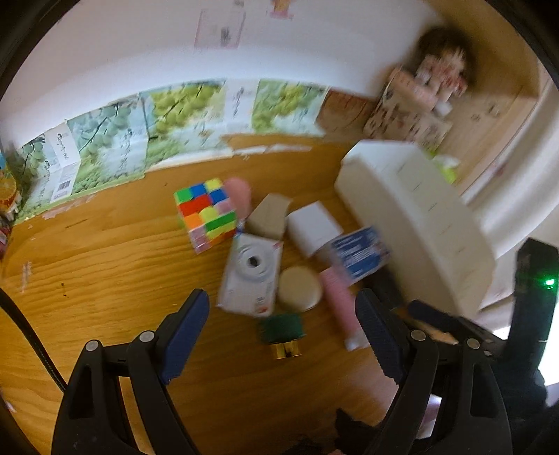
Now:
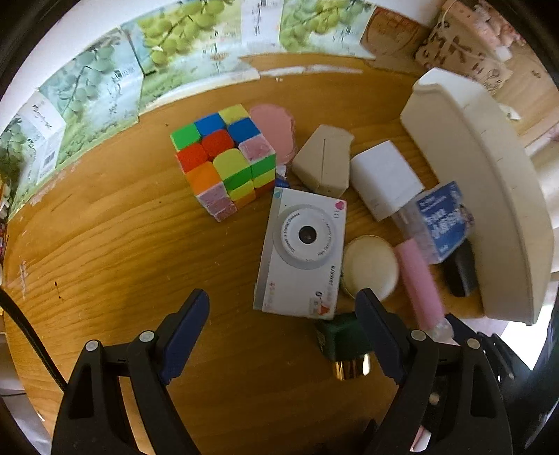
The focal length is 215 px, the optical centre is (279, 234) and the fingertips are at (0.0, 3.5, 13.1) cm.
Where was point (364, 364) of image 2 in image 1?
[293, 348]
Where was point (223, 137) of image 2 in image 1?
[205, 198]
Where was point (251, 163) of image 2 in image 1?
[221, 216]
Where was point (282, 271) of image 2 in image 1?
[237, 283]
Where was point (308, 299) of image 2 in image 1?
[252, 302]
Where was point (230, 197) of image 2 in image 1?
[208, 235]
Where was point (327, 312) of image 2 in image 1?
[265, 312]
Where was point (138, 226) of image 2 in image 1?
[139, 252]
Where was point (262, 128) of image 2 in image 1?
[230, 195]
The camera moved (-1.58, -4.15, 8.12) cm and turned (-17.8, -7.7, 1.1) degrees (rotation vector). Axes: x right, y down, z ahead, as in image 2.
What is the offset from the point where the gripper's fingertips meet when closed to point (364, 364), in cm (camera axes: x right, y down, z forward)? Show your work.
In image 1: (293, 348)
Lens distortion: too large to triangulate
Depth by eye ≈ 11.5 cm
Right of the camera ≈ 5.6 cm
Down from the camera ≈ 8.6 cm
From the fingertips = (right, down, depth) − fingertips = (5.6, 8.6, 11.5) − (0.0, 3.5, 13.1) = (5.6, 5.1, -1.6) cm
Between the fingers? no
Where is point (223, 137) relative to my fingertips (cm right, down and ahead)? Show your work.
In image 1: (205, 198)
Lens distortion: too large to triangulate
Depth by eye ≈ 12.0 cm
Right of the camera ≈ -3.5 cm
Down from the camera ≈ -6.0 cm
From the fingertips = (right, down, depth) − fingertips = (-3.5, -6.0, 12.0) − (0.0, 3.5, 13.1) = (-3.5, -9.5, -1.1) cm
Between the fingers? no
